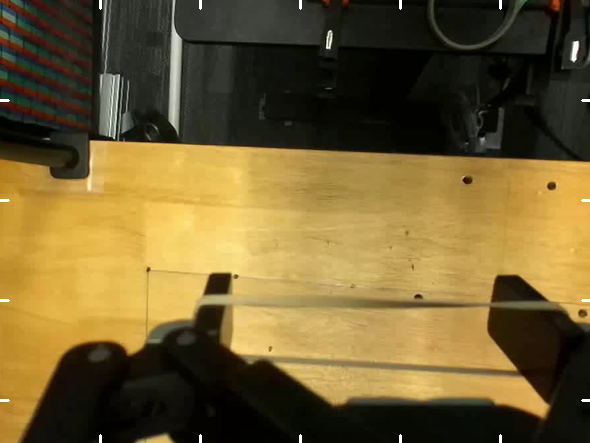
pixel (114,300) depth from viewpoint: 56.5 centimeters
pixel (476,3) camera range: 49.8 centimeters
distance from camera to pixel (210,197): 54.8 centimeters
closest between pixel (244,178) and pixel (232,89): pixel (244,178)
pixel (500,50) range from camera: 50.8 centimeters
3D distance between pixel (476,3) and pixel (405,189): 19.6 centimeters
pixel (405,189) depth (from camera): 52.3 centimeters
